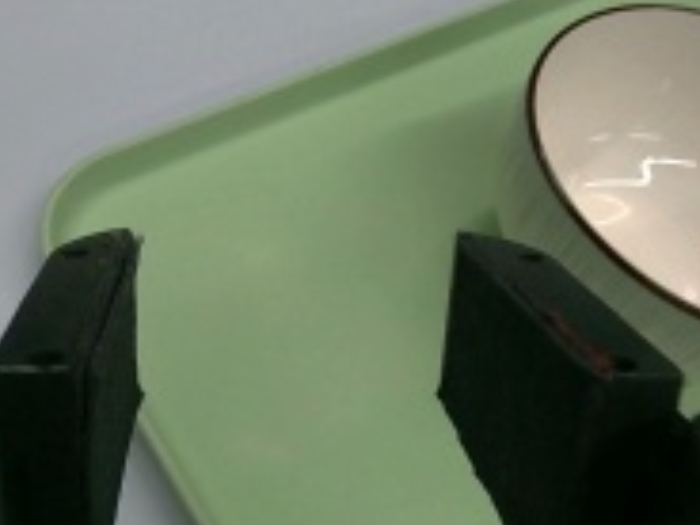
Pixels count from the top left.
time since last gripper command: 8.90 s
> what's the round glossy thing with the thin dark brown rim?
It's a bowl with an off-white inside.
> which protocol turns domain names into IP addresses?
DNS
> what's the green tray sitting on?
The green tray is on a plain, pale grey surface.
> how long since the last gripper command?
It has been 8.90 s since the last gripper command.
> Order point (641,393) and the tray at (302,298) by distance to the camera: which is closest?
point (641,393)
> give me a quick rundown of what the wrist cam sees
A light green tray lies on a pale grey surface, with a glossy off-white bowl on its right side, partly out of frame. Two dark gripper fingers are open in the foreground, with nothing between them but the empty part of the tray.
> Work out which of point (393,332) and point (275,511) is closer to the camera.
point (275,511)
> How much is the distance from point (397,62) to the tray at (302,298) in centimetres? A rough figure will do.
14 cm
